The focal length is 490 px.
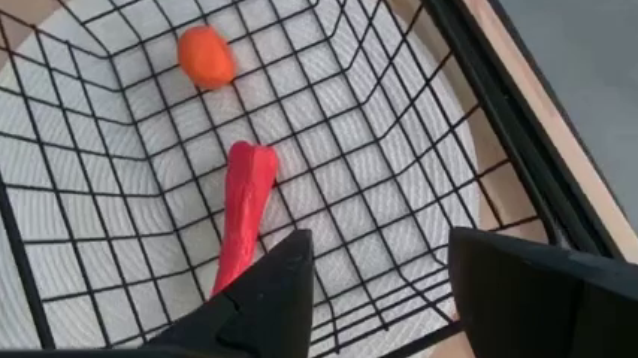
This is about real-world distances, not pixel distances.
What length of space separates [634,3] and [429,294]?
1334 mm

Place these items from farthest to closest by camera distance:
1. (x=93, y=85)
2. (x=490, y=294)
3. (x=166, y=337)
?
1. (x=93, y=85)
2. (x=490, y=294)
3. (x=166, y=337)

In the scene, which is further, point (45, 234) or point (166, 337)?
point (45, 234)

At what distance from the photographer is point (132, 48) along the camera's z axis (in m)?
0.371

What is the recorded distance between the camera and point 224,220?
317 mm

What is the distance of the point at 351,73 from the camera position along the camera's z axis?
0.357m

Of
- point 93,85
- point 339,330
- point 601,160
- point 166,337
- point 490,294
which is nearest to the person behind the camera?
point 166,337

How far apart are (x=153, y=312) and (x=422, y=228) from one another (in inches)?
7.57

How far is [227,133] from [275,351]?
299mm

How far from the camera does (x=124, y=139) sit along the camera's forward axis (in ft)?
1.174

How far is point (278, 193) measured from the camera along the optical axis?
34.5 centimetres

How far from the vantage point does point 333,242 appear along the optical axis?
33.7 centimetres

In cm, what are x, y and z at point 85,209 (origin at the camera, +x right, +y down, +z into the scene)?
(-16.5, 2.2, 35.0)

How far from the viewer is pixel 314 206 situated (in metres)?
0.342

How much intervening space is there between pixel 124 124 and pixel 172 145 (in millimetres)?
37

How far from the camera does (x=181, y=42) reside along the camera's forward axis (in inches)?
13.19

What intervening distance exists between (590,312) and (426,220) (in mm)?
281

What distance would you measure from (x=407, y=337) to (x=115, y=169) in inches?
9.23

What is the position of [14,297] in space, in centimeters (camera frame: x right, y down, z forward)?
(-20.9, 8.1, 34.0)

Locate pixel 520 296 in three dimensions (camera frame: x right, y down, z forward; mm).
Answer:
(31, 18, 74)

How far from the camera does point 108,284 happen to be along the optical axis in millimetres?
339

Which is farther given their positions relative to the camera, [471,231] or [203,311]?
[471,231]

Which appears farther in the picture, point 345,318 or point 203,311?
point 345,318
